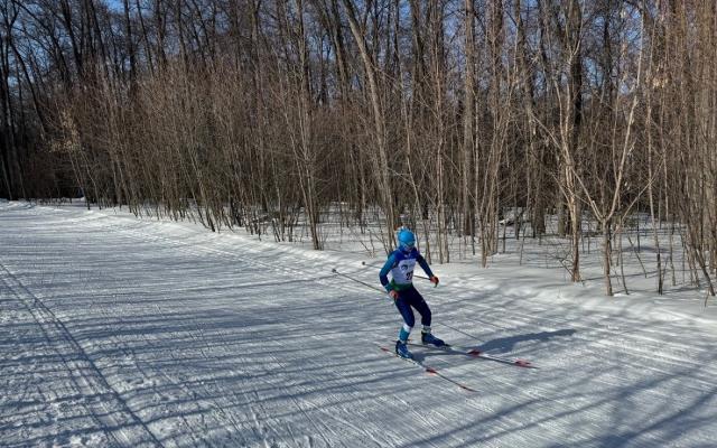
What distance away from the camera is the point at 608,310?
7.24m

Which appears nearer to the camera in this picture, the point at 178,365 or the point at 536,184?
the point at 178,365

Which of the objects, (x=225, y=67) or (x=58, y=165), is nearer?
(x=225, y=67)

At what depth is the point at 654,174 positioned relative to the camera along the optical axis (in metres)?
7.68

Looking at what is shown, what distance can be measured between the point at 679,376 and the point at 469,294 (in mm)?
3949

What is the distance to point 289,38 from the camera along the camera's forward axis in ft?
48.4

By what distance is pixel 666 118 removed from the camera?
808 cm

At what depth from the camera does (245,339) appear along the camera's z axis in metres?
6.05

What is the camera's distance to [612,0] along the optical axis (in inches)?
603

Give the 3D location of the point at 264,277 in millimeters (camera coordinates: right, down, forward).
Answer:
(-2018, 1148, 10555)

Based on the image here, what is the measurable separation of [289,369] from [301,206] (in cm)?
1554

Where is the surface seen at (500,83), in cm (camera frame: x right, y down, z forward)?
(310, -308, 1070)

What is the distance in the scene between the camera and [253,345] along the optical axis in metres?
5.85

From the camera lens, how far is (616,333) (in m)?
6.30

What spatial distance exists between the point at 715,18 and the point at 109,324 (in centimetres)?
968

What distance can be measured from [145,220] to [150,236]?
6.71 m

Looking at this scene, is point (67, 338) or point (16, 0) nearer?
point (67, 338)

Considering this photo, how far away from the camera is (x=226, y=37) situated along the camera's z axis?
3075 cm

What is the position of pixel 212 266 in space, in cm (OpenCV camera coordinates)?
(-359, 103, 1200)

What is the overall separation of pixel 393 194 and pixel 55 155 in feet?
124

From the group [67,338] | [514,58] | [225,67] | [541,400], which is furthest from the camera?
[225,67]

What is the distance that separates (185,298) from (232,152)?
11688 mm

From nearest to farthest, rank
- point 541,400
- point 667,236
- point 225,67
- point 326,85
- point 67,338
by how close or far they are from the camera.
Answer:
point 541,400 → point 67,338 → point 667,236 → point 225,67 → point 326,85
